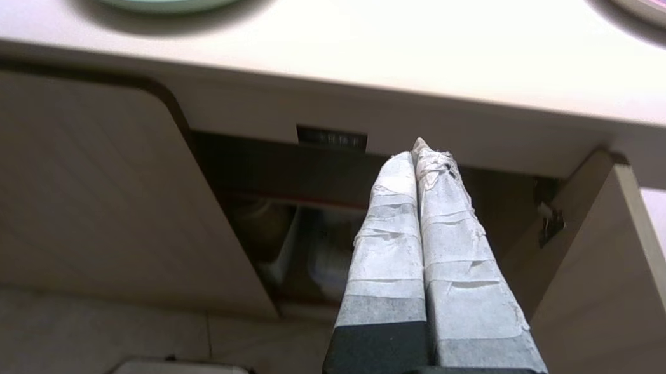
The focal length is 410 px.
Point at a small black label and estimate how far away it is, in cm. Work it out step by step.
Pixel: (321, 137)
Edge pixels: (297, 134), (367, 143)
Size in pixels = √((367 - 297)² + (143 - 134)²) = 71 px
Physical size ≈ 6.5 cm
Depth = focal length × physical size / size in pixels = 410 × 6.5 / 71 = 37.5 cm
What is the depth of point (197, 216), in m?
0.537
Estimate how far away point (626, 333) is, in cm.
33.2
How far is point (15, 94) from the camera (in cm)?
34.8
